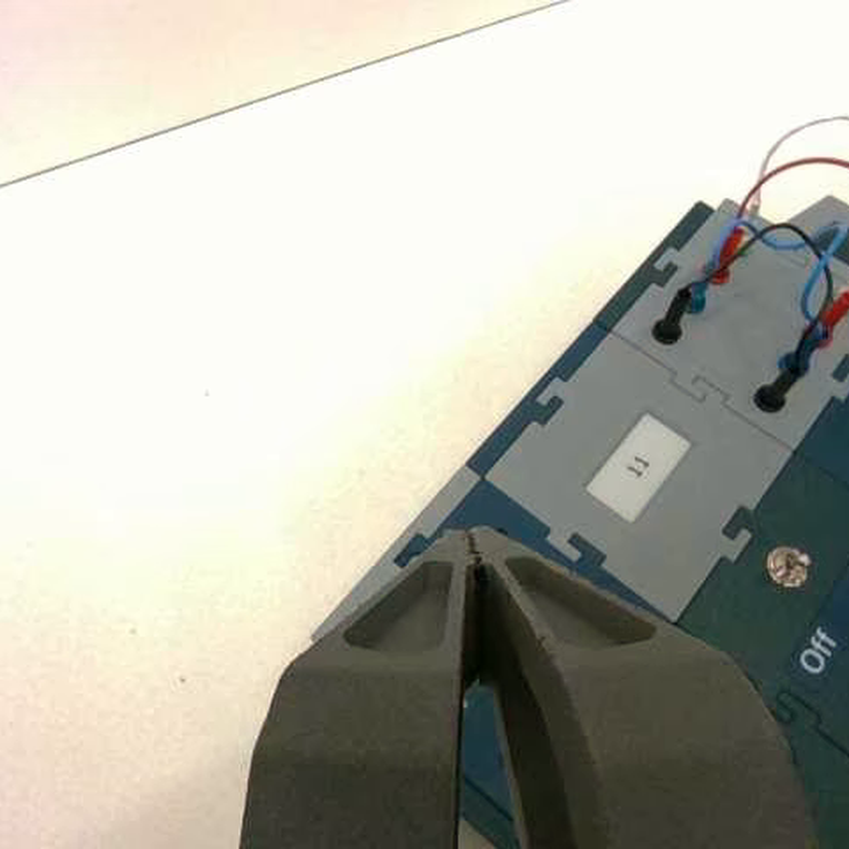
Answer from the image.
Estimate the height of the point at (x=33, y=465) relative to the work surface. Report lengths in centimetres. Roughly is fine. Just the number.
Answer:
0
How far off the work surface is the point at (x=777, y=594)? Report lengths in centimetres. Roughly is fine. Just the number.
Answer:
9
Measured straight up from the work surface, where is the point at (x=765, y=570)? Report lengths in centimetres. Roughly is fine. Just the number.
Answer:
9
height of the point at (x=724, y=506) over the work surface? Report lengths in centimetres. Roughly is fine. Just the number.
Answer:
9
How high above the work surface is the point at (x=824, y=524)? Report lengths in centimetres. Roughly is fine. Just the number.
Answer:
9
